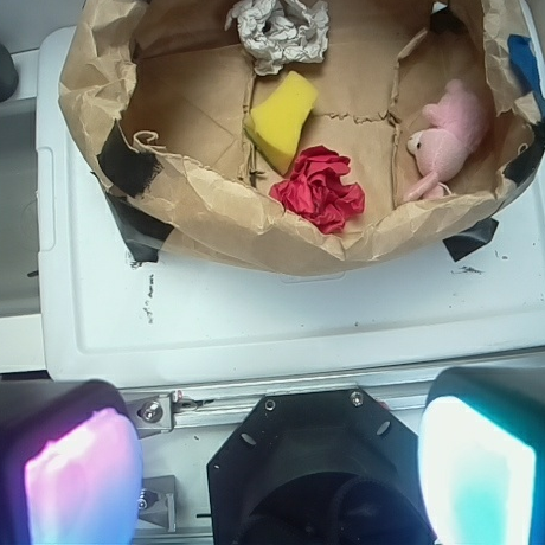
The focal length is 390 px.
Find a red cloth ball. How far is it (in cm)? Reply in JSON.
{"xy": [320, 188], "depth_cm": 24.5}
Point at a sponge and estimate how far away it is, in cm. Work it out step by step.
Position in the image: (282, 119)
Edge pixels: (260, 150), (317, 93)
Span in pixels = sqrt((317 - 260)**2 + (150 - 93)**2) = 81 px
Physical span ~ 5.6 cm
Depth = focal length * physical span / span in pixels = 390 * 5.6 / 81 = 27.0 cm
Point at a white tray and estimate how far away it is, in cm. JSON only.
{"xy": [309, 314], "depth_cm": 28.9}
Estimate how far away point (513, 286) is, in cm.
28.8
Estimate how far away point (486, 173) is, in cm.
26.8
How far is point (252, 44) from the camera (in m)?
0.262
